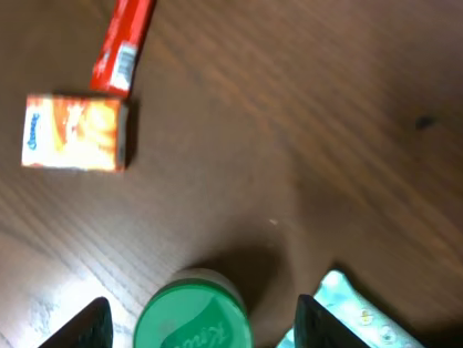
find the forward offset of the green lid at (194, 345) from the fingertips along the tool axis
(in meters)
Looks like 0.071 m.

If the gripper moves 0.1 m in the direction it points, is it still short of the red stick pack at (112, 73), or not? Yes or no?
Yes.

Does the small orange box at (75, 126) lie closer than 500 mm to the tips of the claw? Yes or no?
Yes.

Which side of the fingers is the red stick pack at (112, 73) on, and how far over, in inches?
Close to 2.8 in left.

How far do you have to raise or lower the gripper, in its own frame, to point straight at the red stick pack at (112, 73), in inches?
The gripper should go 1.7 in up.

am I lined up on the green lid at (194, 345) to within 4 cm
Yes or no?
No.

